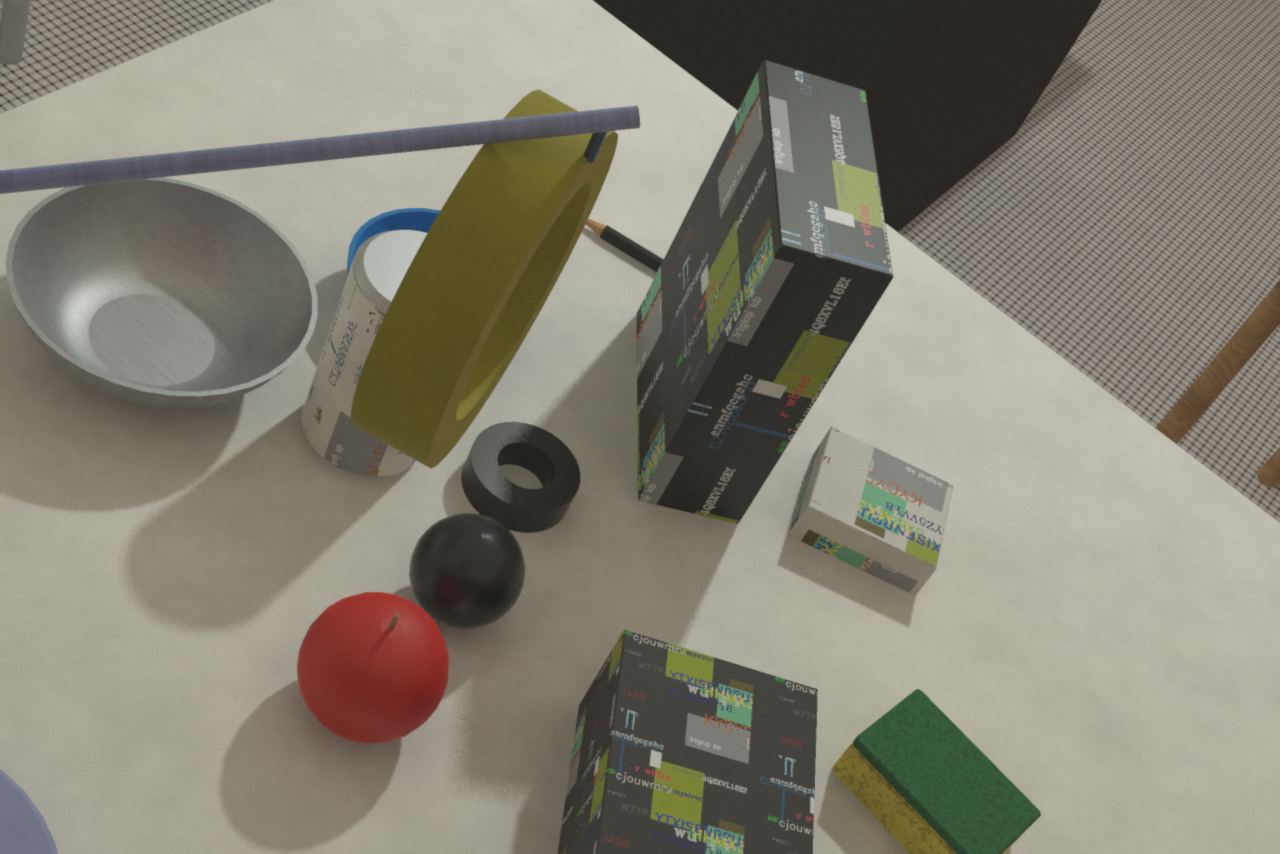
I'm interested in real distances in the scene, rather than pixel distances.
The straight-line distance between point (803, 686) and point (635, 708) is 0.091 meters.
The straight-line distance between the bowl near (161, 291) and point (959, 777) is 0.489 meters.
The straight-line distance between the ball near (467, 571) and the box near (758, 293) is 0.196 meters.
